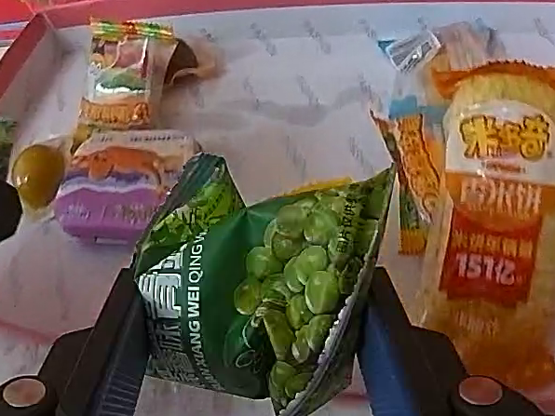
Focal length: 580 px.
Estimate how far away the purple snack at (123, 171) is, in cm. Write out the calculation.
Real size ≈ 5.4 cm
Edges: (78, 237), (152, 129)
Size in the image = √((152 − 78)² + (237 − 129)²) = 131 px
Depth = focal length × real size / size in the image = 580 × 5.4 / 131 = 23.9 cm
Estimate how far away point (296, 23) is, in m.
0.273
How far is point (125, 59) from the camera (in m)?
0.252
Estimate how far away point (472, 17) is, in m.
0.242
